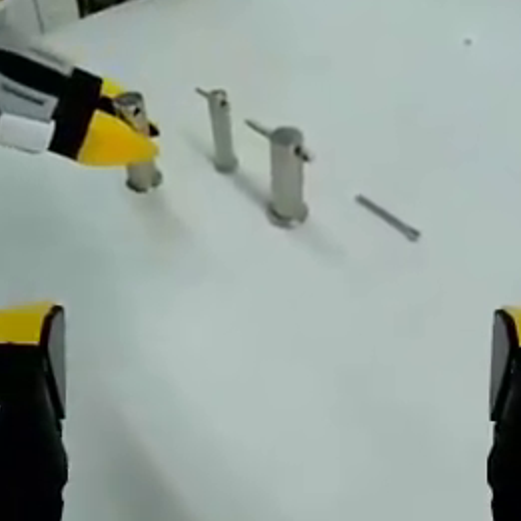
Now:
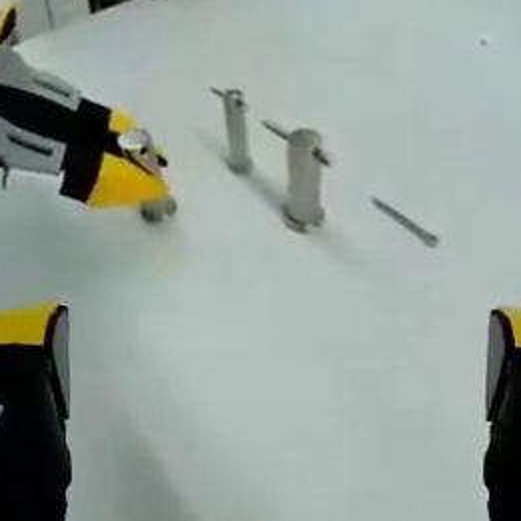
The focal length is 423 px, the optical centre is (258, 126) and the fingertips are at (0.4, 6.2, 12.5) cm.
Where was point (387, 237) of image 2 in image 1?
[371, 232]
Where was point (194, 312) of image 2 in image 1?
[183, 305]
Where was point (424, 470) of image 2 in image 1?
[412, 465]
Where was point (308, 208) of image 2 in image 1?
[292, 204]
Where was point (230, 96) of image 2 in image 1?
[215, 96]
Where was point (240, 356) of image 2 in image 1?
[227, 348]
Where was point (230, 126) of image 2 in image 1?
[215, 126]
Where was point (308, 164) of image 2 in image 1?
[291, 162]
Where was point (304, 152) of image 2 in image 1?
[286, 150]
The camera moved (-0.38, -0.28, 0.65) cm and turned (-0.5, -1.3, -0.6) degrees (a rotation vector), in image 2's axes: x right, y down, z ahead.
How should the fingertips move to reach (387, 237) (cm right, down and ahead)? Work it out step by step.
Same point in image 1: (371, 232)
Lens distortion: small
Corrected for the turn = (371, 232) rotated by (0.5, 1.3, 0.6) degrees = (380, 230)
Shift in x = 380 - 387 = -7 px, too small to triangulate
Estimated depth: about 25.0 cm
Right of the camera: about 8.1 cm
Down from the camera: about 6.9 cm
From the fingertips = (right, down, depth) - fingertips = (8.1, 6.9, 25.0) - (0.4, 6.2, 12.5) = (7.7, 0.7, 12.5) cm
Between the fingers? no
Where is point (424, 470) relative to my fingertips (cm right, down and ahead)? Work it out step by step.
Same point in image 1: (412, 465)
Lens distortion: too large to triangulate
Estimated depth: about 13.3 cm
Right of the camera: about 7.5 cm
Down from the camera: about 15.6 cm
From the fingertips = (right, down, depth) - fingertips = (7.5, 15.6, 13.3) - (0.4, 6.2, 12.5) = (7.1, 9.4, 0.8) cm
Between the fingers? no
